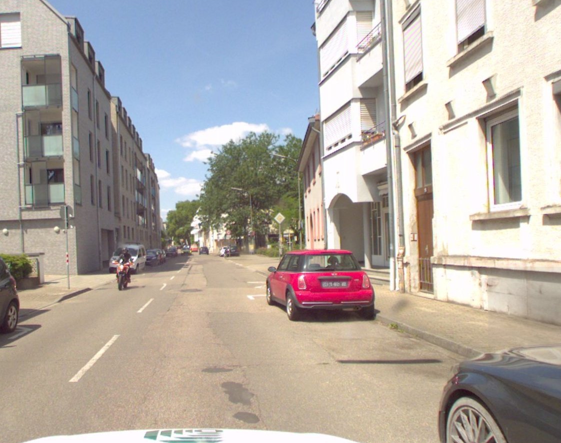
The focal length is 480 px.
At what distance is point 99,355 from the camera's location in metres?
6.69

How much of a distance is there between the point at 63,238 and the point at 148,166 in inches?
1869

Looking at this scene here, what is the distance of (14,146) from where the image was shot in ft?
82.9

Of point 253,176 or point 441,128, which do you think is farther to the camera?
point 253,176

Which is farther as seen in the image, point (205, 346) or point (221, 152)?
point (221, 152)

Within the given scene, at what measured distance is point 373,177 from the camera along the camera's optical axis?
53.6 feet

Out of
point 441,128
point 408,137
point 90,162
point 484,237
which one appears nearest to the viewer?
point 484,237

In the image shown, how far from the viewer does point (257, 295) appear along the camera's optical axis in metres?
14.8

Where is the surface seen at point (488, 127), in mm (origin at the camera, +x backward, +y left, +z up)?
(-10375, -3775, 1744)

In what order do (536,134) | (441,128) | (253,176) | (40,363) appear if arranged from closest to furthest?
(40,363), (536,134), (441,128), (253,176)

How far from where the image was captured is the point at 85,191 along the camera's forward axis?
28.8 metres

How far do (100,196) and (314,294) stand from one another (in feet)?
92.5

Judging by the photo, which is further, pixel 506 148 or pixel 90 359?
pixel 506 148

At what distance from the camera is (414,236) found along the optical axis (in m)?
13.3

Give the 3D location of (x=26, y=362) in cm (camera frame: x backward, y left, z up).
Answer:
(-630, 365, -201)

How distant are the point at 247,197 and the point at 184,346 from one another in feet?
199

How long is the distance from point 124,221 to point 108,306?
110 ft

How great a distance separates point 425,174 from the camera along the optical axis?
13059mm

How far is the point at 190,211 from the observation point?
76422mm

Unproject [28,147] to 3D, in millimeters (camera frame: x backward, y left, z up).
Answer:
(-25295, 14232, 4223)

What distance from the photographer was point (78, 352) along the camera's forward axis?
22.2 feet

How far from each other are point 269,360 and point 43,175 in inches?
925

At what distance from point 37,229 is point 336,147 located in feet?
57.3
